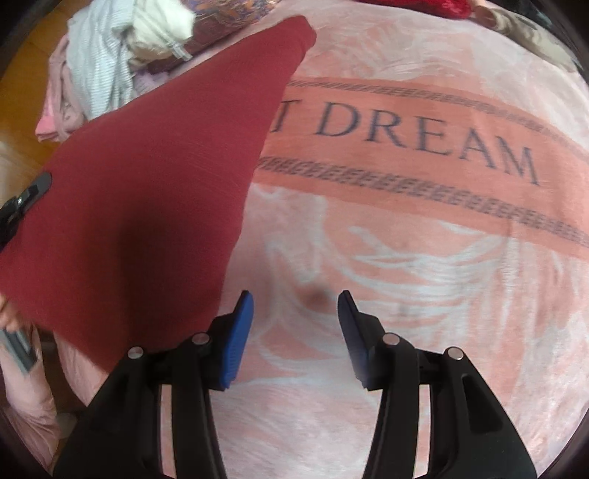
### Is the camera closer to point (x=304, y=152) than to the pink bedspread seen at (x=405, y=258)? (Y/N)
N

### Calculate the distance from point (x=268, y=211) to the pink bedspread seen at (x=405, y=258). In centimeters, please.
9.8 centimeters

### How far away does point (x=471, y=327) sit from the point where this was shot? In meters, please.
0.103 meters

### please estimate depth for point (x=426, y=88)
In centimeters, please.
15.2 centimeters

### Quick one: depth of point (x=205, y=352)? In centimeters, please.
7.2 centimeters

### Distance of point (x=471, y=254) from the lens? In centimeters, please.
11.5 centimeters

